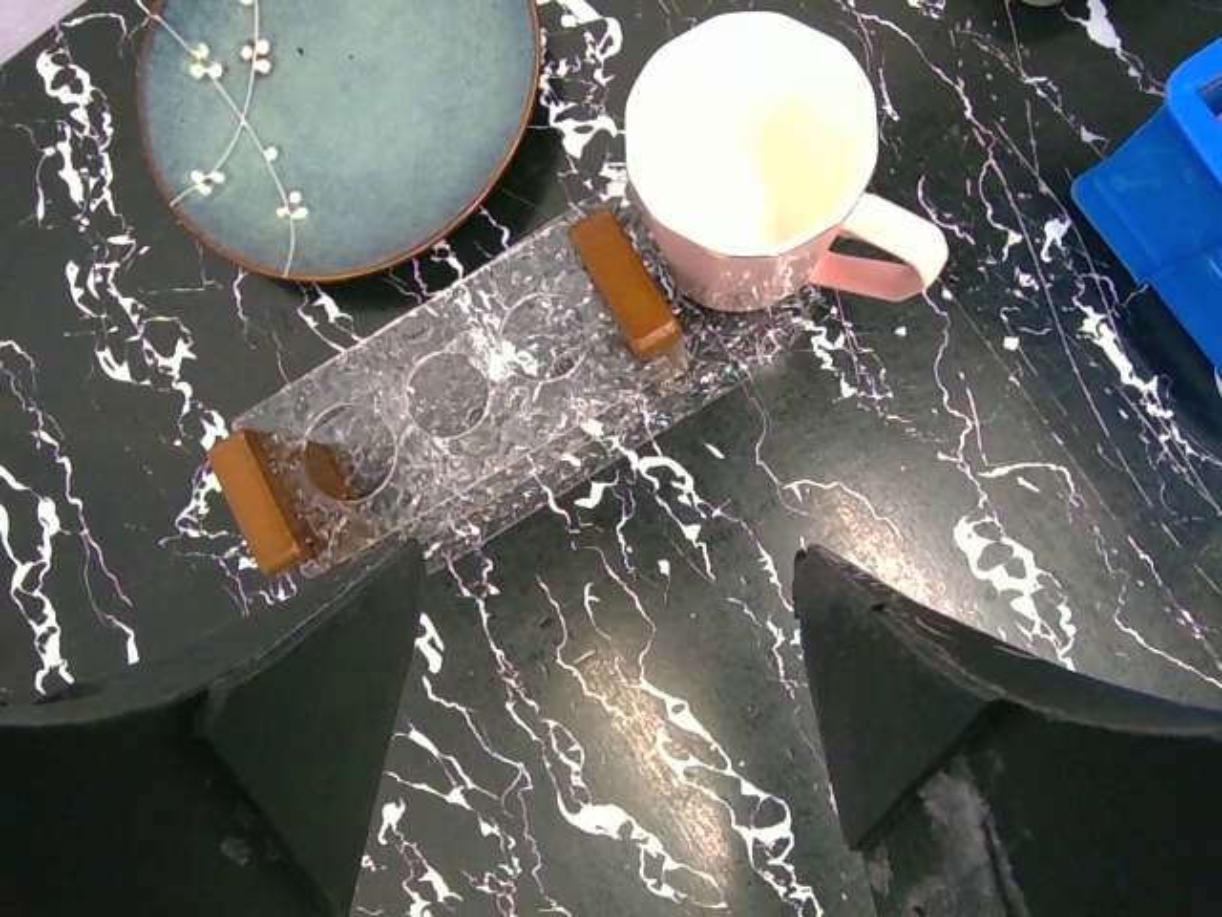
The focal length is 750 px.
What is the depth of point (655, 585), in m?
0.352
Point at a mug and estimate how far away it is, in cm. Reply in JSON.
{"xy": [753, 113], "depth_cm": 25.3}
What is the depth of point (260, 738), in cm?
8.2
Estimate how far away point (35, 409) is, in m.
0.406
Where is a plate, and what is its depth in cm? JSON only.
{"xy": [325, 134], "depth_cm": 38.4}
